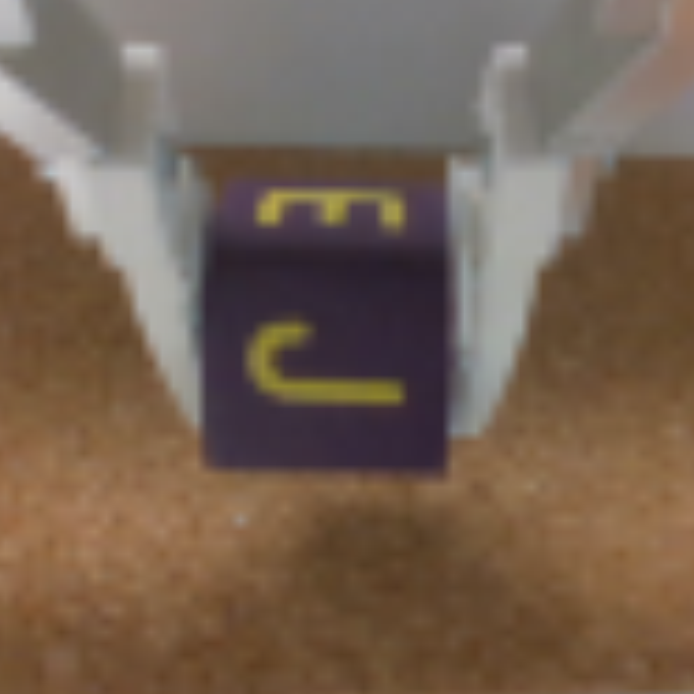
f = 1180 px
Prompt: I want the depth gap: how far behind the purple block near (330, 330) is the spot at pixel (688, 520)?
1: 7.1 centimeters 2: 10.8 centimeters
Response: 1: 7.1 centimeters

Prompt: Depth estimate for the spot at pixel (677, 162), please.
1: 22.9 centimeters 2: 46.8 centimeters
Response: 2: 46.8 centimeters

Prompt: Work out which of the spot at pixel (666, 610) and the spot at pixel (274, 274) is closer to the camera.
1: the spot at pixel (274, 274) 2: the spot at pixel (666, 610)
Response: 1: the spot at pixel (274, 274)

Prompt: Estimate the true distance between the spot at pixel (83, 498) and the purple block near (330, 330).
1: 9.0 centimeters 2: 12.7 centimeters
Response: 1: 9.0 centimeters

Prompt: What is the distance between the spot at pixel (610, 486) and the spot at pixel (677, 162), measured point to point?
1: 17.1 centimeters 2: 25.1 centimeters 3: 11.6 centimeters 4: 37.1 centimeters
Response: 2: 25.1 centimeters

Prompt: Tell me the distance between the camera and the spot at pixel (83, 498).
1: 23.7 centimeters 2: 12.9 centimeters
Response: 1: 23.7 centimeters

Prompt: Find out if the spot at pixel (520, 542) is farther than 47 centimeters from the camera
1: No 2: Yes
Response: 1: No

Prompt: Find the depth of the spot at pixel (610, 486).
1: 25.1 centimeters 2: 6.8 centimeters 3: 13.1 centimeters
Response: 1: 25.1 centimeters

